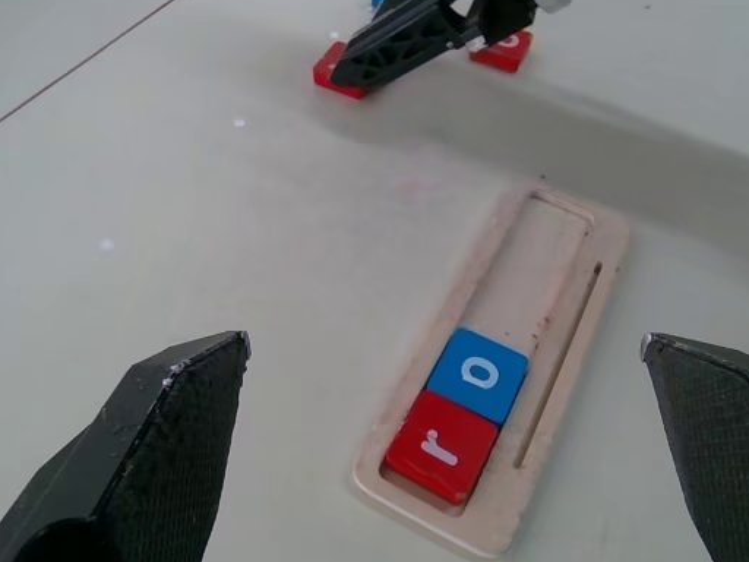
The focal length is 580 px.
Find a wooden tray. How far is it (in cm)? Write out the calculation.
Position in the image: (566, 308)
Opposite edges: (428, 330), (569, 395)
Size in pixels = √((569 − 428)² + (395 − 330)²) = 155 px
Actual size ≈ 6.0 cm
Depth = focal length × actual size ÷ size in pixels = 580 × 6.0 ÷ 155 = 22.5 cm
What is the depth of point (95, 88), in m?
0.292
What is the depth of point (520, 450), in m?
0.209
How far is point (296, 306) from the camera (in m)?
0.240
